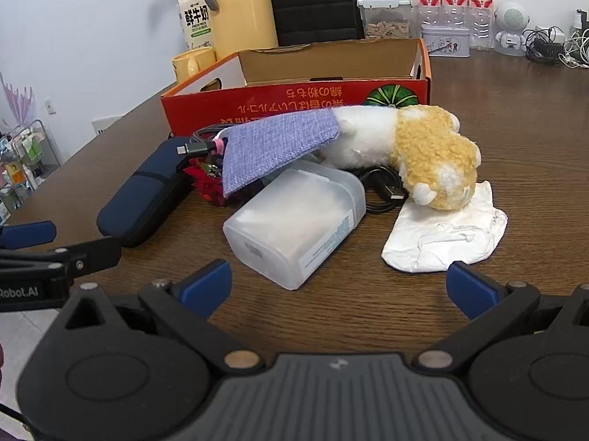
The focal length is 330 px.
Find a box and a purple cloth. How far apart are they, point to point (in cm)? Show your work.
Box: at (284, 234), depth ≈ 19.8 cm
Purple cloth: at (259, 148), depth ≈ 24.6 cm
Difference across the image ≈ 6.4 cm
Depth difference = 24.6 - 19.8 = 4.8 cm
Total distance = √(difference across the image² + depth difference²) = √(6.4² + 4.8²) = 8.0 cm
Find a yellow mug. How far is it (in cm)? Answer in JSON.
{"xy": [188, 64], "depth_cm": 57.5}
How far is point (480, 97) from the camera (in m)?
0.443
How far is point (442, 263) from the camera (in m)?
0.199
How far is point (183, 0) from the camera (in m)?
0.631
